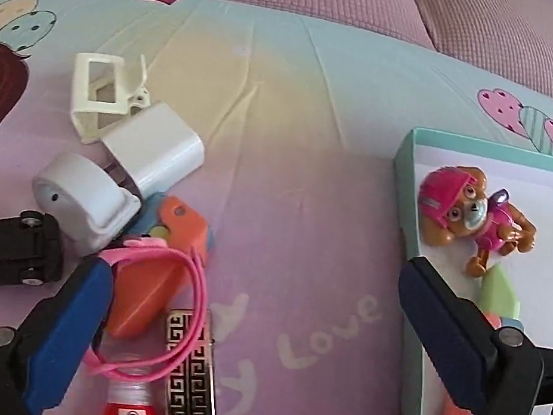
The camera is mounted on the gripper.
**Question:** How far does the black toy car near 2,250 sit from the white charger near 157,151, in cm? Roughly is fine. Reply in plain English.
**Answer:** The direct distance between the white charger near 157,151 and the black toy car near 2,250 works out to 9 cm.

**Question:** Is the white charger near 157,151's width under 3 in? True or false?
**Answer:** true

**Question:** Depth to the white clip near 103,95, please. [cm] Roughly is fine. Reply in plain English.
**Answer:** The white clip near 103,95 has a depth from the camera of 20 cm.

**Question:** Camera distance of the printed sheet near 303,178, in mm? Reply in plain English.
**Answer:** From the viewpoint of this photo, the printed sheet near 303,178 is 208 mm away.

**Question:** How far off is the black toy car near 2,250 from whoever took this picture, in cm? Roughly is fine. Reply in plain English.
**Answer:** From the viewpoint of this photo, the black toy car near 2,250 is 14 cm away.

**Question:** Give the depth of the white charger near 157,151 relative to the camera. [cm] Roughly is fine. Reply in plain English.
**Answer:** The white charger near 157,151 appears at a camera distance of 18 cm.

